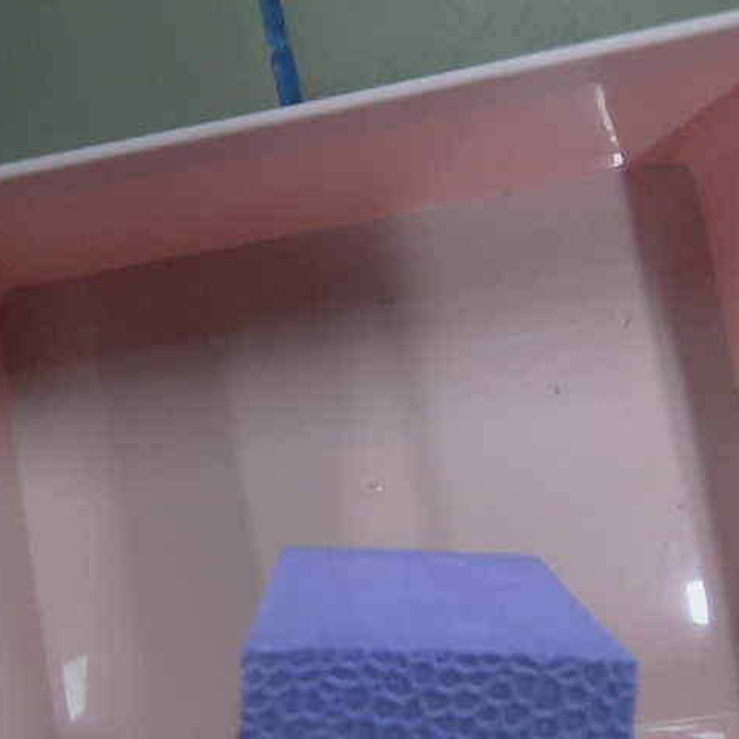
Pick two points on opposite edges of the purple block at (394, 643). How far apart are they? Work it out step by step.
Real size ≈ 6.0 cm
Edges: (247, 643), (618, 643)
Size in pixels = 618 - 247 = 371 px
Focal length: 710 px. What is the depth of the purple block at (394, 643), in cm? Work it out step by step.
Depth = focal length × real size / size in pixels = 710 × 6.0 / 371 = 11.5 cm
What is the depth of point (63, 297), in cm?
31.6
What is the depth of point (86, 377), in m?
0.312
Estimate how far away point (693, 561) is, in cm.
28.2
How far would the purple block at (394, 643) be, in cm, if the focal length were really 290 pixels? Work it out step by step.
Depth = focal length × real size / size in pixels = 290 × 6.0 / 371 = 4.7 cm
